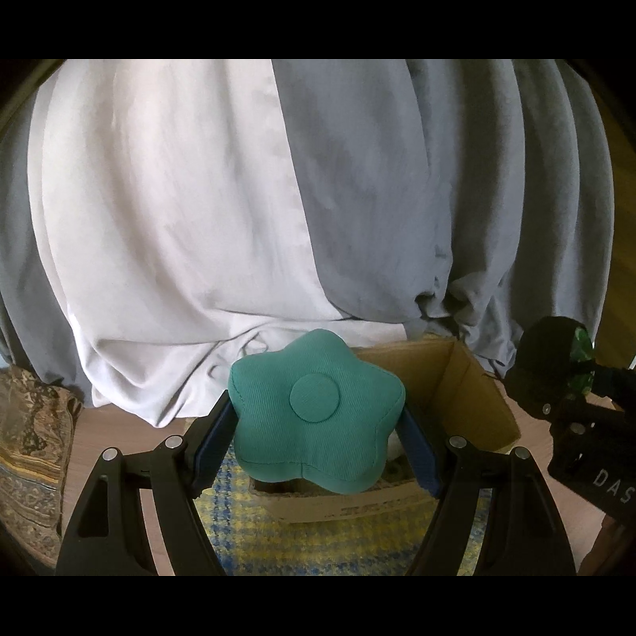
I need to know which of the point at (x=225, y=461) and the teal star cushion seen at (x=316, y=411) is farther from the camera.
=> the point at (x=225, y=461)
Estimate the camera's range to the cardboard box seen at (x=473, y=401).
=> approx. 22.3 cm
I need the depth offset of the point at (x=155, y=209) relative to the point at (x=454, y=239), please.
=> approx. -12.2 cm
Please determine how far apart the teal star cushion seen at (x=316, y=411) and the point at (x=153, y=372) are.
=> approx. 34.2 cm
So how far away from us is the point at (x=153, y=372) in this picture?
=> approx. 31.8 cm
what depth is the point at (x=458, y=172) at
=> approx. 30.7 cm
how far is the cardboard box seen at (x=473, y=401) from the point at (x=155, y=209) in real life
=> approx. 44.8 cm
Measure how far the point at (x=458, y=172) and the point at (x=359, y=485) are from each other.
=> approx. 45.9 cm
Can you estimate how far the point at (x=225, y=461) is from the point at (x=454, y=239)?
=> approx. 50.9 cm
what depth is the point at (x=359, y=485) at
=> approx. 7.7 cm
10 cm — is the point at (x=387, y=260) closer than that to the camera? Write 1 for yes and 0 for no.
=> 0
